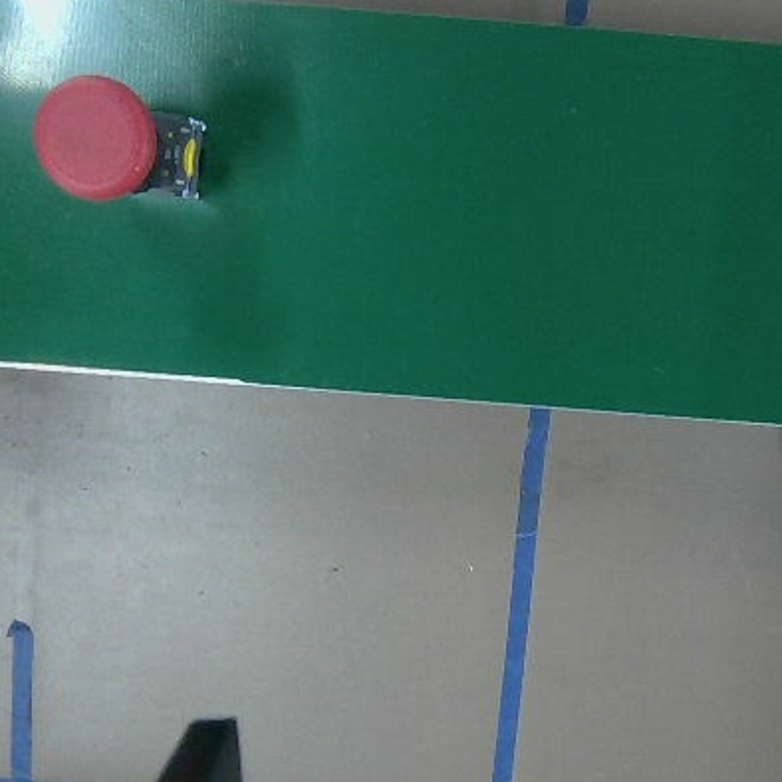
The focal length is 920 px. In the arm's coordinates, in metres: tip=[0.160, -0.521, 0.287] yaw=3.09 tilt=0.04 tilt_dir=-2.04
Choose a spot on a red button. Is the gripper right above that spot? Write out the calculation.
Red button: at (84, 137)
Where the gripper would land: (468, 479)
Error right in the image: about -0.128 m
Error up in the image: about 0.138 m
Image right, in the arm's axes = (cos(yaw), sin(yaw)) = (cos(3.09), sin(3.09)) = (-0.999, 0.052)
Image up, in the arm's axes = (-sin(yaw), cos(yaw)) = (-0.052, -0.999)
Move = error right * image right + error up * image up = -0.128 * (-0.999, 0.052) + 0.138 * (-0.052, -0.999) = (0.121, -0.145) m
New position = tip + move = (0.160, -0.521) + (0.121, -0.145) = (0.281, -0.666) m
Distance to move = sqrt(0.121^2 + (-0.145)^2) = 0.189 m
Lined up (within 0.02 m)? 0.189 >= 0.02, so no
